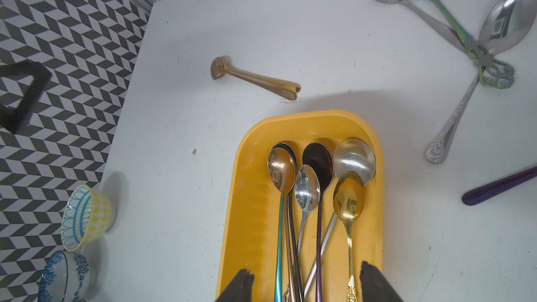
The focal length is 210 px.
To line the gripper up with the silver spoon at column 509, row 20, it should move 21 cm right and 11 cm up.
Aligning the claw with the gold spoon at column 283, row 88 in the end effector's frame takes 1 cm left and 3 cm up.
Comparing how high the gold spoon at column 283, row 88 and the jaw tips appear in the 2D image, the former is higher.
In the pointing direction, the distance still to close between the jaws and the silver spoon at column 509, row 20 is 18 cm.
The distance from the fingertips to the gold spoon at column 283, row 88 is 26 cm.
